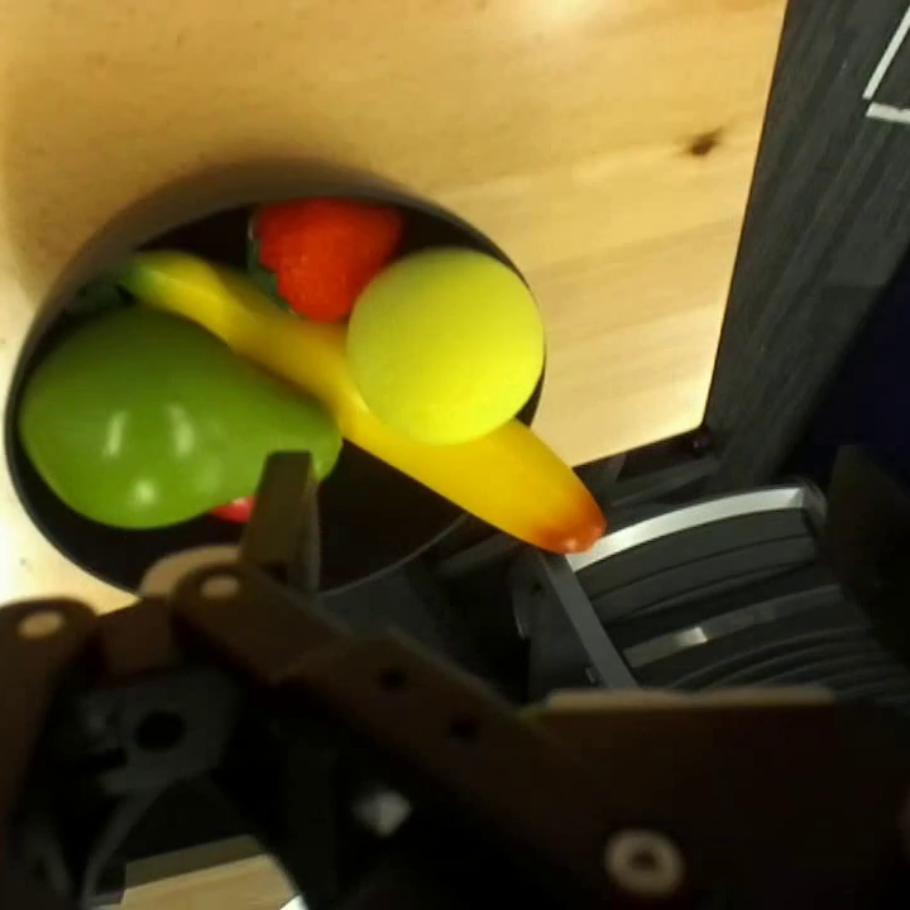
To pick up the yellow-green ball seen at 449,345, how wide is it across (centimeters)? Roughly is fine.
6 centimeters
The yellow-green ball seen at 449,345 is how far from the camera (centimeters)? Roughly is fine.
28 centimeters
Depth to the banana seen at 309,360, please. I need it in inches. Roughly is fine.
12 inches
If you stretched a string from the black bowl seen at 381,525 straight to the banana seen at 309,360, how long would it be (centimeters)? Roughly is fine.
7 centimeters
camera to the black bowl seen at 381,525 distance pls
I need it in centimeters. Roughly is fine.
35 centimeters
